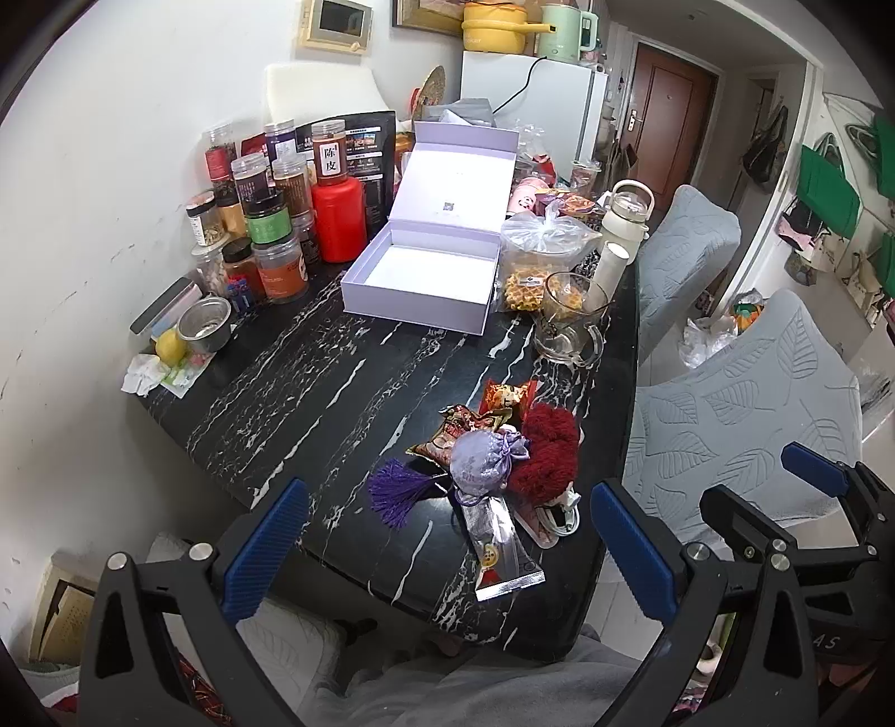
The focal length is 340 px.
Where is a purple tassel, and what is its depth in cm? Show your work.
Position in the image: (396, 488)
Endpoints: (379, 469), (417, 501)
Size in the image = √((417 − 379)² + (501 − 469)²) = 50 px
Actual size ≈ 5.4 cm
Depth = focal length × actual size / size in the image = 340 × 5.4 / 50 = 36.7 cm
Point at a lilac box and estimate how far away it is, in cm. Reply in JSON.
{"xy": [430, 266], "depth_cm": 60.7}
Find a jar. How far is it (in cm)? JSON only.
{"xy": [328, 135], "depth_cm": 44.1}
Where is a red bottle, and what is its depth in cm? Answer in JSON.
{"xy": [340, 210], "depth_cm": 53.2}
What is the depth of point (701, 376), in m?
0.563
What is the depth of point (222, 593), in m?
0.058
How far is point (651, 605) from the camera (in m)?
0.063
